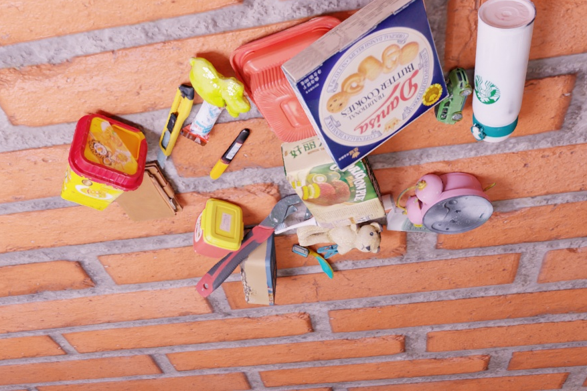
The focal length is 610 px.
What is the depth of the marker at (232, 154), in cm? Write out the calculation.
Opposite edges: (249, 129), (211, 178)
True span across the line of sight ≈ 10.2 cm
Span in the image = √((249 − 211)² + (178 − 129)²) = 62 px
Distance = focal length × true span / span in the image = 610 × 10.2 / 62 = 100.4 cm
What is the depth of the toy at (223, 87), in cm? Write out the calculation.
Opposite edges: (190, 70), (250, 108)
True span across the line of sight ≈ 9.9 cm
Span in the image = √((250 − 190)² + (108 − 70)²) = 71 px
Distance = focal length × true span / span in the image = 610 × 9.9 / 71 = 85.1 cm
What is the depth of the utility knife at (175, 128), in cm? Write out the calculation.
Opposite edges: (189, 84), (160, 164)
True span across the line of sight ≈ 13.2 cm
Span in the image = √((189 − 160)² + (164 − 84)²) = 85 px
Distance = focal length × true span / span in the image = 610 × 13.2 / 85 = 94.7 cm
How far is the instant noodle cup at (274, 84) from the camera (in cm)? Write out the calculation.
Opposite edges: (291, 26), (291, 142)
True span across the line of sight ≈ 16.1 cm
Span in the image = 142 − 26 = 116 px
Distance = focal length × true span / span in the image = 610 × 16.1 / 116 = 84.7 cm
